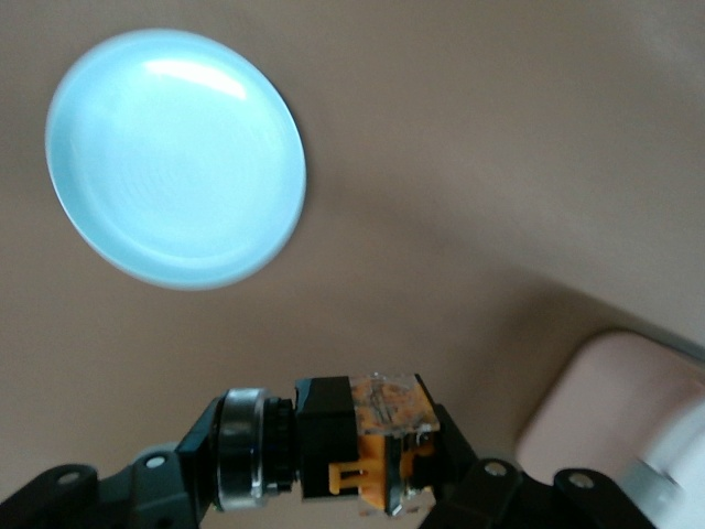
> Work out how far the spot at pixel (248, 379) is from the camera's viewpoint. Answer in inches.
15.9 in
> Could you tell me how far apart the spot at pixel (68, 282) and the spot at pixel (90, 271) really are (inches)?
0.8 in
> Determine the distance from the spot at pixel (145, 47) to the spot at pixel (145, 451). Answer in inches.
14.1 in
> Estimate, in the real 3D scene, the distance from the spot at pixel (155, 510) to the spot at pixel (248, 379). Answer in inches.
12.9 in
> Camera-wise, the spot at pixel (155, 510) or the spot at pixel (271, 187), which is closer?
the spot at pixel (155, 510)
> camera to the spot at pixel (145, 451) distance pls
Answer in inches.
16.4 in
